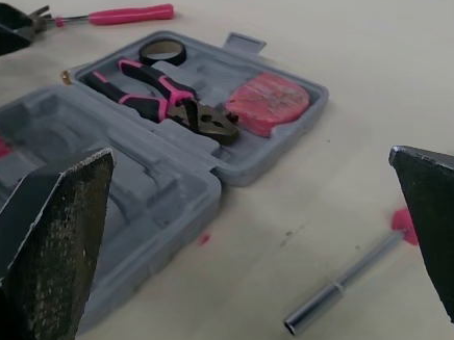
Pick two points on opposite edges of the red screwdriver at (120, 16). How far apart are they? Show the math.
Physical span ~ 14.4 cm
Opposite edges: (53, 23), (172, 11)
Span in the image = sqrt((172 - 53)**2 + (23 - 11)**2) = 120 px
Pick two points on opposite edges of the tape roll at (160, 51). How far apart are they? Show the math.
Physical span ~ 4.4 cm
Opposite edges: (140, 51), (185, 51)
Span in the image = 185 - 140 = 45 px
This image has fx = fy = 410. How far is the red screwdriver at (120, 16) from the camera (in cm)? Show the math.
Depth = focal length * physical span / span in the image = 410 * 14.4 / 120 = 49.2 cm
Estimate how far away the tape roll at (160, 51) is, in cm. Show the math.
Depth = focal length * physical span / span in the image = 410 * 4.4 / 45 = 40.1 cm
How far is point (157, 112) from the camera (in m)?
0.305
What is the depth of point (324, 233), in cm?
24.1
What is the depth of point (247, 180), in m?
0.263
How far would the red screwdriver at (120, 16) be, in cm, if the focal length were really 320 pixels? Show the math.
Depth = focal length * physical span / span in the image = 320 * 14.4 / 120 = 38.4 cm
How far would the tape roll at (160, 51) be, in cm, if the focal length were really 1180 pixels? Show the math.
Depth = focal length * physical span / span in the image = 1180 * 4.4 / 45 = 115.4 cm
